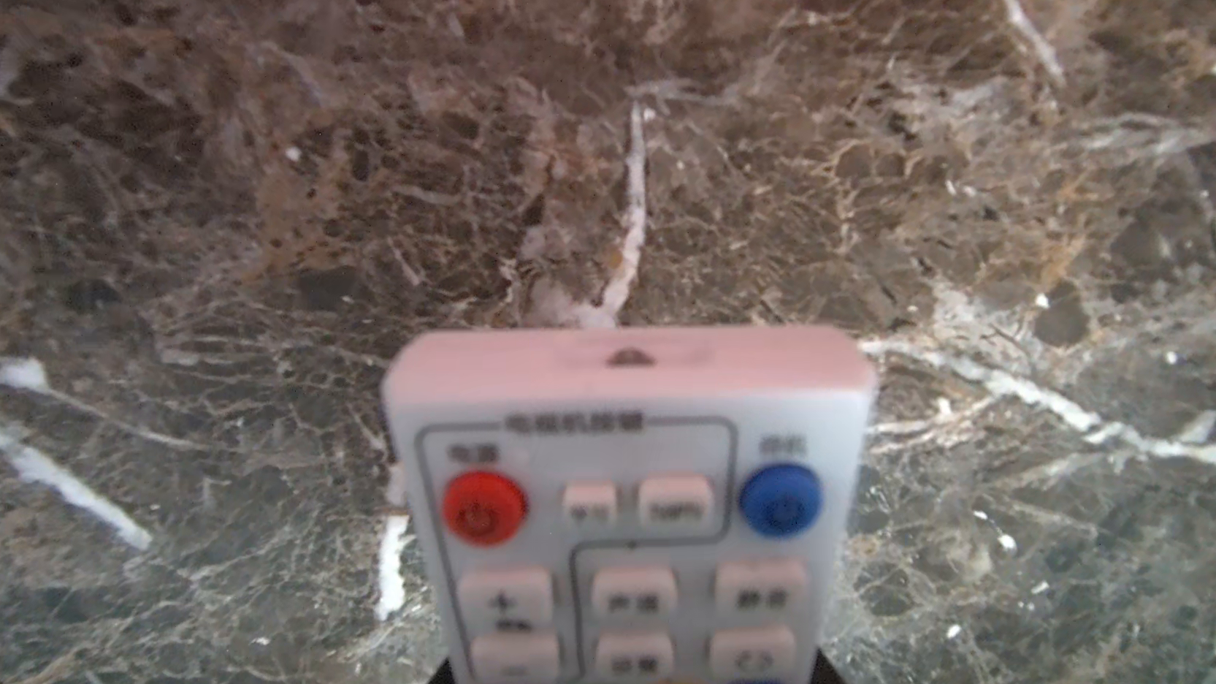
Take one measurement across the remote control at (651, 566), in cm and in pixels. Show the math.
Actual size ≈ 4.6 cm
Edge pixels: (426, 566), (832, 566)
Apparent size = 832 - 426 = 406 px
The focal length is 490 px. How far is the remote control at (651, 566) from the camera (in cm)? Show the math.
Depth = focal length × actual size / apparent size = 490 × 4.6 / 406 = 5.6 cm
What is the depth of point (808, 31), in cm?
11.3
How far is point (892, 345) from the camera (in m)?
0.128
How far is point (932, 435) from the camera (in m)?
0.134
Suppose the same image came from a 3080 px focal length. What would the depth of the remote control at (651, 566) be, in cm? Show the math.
Depth = focal length × actual size / apparent size = 3080 × 4.6 / 406 = 34.9 cm
